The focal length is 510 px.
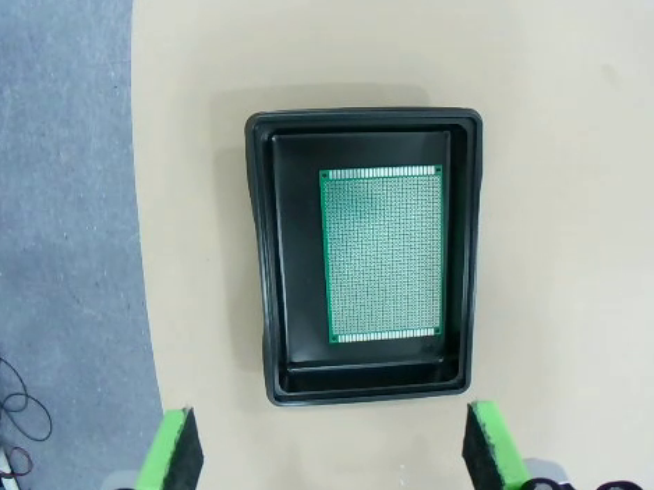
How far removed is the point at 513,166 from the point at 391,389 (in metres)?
0.172

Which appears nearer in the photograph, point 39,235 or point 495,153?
point 495,153

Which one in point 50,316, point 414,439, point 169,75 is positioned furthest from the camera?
point 50,316

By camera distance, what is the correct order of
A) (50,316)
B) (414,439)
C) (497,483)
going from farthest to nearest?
1. (50,316)
2. (414,439)
3. (497,483)

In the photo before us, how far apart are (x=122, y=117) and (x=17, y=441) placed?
110.1 cm

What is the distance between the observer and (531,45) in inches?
11.88

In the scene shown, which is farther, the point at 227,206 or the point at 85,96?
the point at 85,96

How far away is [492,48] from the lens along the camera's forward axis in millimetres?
301

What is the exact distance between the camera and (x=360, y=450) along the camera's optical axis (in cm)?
37.1

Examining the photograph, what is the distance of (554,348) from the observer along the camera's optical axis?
1.180 ft

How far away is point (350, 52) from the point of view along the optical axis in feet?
0.978

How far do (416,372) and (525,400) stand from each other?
0.354 feet

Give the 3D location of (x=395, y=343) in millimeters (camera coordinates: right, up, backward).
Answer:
(48, -69, -345)

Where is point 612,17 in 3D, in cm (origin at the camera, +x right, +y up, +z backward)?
(20.6, 16.7, -29.8)

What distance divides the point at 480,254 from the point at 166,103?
231 mm

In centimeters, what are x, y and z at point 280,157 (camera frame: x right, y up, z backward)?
(-2.9, 5.4, -30.9)

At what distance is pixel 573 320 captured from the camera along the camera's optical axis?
35.4 cm

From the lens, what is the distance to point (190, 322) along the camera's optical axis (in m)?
0.336

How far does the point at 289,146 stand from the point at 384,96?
67 mm

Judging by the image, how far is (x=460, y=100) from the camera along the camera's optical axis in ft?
1.015

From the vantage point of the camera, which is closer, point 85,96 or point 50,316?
point 85,96

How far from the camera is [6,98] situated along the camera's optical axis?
107.8cm

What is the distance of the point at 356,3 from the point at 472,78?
0.088 meters
